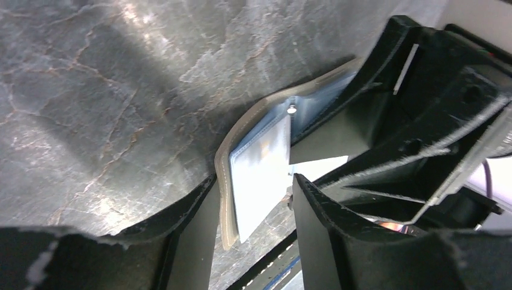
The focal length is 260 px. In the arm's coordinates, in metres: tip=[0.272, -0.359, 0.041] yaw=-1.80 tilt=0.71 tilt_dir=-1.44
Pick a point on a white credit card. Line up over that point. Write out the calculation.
White credit card: pixel (260, 161)
Spot straight below the gripper: (234, 158)
Error right in the image ≈ 0.020 m
Error up in the image ≈ -0.013 m
Image right, in the arm's axes = (cos(yaw), sin(yaw)) = (cos(-1.80), sin(-1.80)) = (-0.227, -0.974)
Image up, in the arm's axes = (-sin(yaw), cos(yaw)) = (0.974, -0.227)
Move = error right × image right + error up × image up = 0.020 × (-0.227, -0.974) + (-0.013) × (0.974, -0.227) = (-0.017, -0.017) m
Target = tip + move = (0.272, -0.359) + (-0.017, -0.017) = (0.255, -0.376) m
Length of the move = √((-0.017)² + (-0.017)²) = 0.024 m
Lined up to begin with (within 0.02 m)? 0.024 ≥ 0.02, so no
